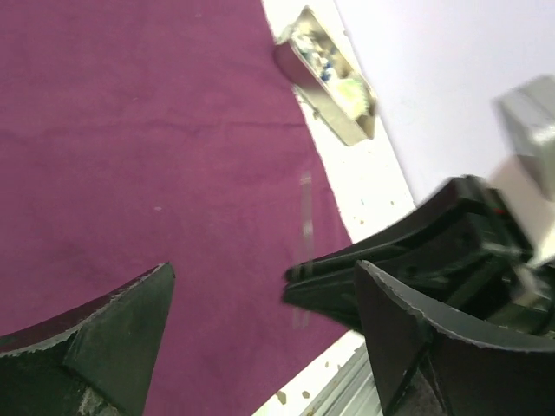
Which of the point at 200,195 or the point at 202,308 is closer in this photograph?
the point at 202,308

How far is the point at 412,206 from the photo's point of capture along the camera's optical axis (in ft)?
2.552

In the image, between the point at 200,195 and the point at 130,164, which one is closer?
the point at 130,164

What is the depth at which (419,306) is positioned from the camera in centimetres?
9.2

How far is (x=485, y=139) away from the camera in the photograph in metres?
0.687

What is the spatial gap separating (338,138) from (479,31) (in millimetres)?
360

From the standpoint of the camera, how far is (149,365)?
11.9cm

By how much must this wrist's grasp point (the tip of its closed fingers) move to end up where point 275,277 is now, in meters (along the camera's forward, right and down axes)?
(0.250, -0.001, 0.054)

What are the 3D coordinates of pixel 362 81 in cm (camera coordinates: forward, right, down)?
(65.8, 15.4, -25.2)

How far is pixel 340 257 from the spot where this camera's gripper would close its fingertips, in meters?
0.071

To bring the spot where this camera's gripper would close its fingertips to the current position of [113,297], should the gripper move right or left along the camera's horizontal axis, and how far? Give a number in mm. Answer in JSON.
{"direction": "left", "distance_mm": 43}

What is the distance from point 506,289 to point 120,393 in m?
0.165

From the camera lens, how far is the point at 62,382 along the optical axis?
0.071 m

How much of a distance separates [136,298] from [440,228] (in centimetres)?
15.1

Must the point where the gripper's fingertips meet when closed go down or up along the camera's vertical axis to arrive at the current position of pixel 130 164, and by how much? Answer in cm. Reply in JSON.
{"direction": "up", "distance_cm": 6.8}

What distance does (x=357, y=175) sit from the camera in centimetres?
63.0

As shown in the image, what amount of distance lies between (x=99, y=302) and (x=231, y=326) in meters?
0.253

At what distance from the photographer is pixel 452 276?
16.8 centimetres

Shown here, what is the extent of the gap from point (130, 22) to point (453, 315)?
0.414 meters

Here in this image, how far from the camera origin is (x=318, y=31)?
2.059ft

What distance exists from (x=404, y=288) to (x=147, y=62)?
1.193 feet

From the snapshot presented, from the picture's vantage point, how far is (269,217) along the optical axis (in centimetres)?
42.3

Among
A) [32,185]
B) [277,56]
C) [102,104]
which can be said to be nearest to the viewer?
[32,185]

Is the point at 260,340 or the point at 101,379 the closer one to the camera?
the point at 101,379

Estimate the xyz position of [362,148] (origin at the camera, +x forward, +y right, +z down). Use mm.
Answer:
(680, 159, -125)

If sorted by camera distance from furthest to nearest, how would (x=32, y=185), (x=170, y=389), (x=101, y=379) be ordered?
(x=170, y=389) → (x=32, y=185) → (x=101, y=379)

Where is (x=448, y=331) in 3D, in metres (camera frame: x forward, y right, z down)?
(0.073, 0.036, 0.026)
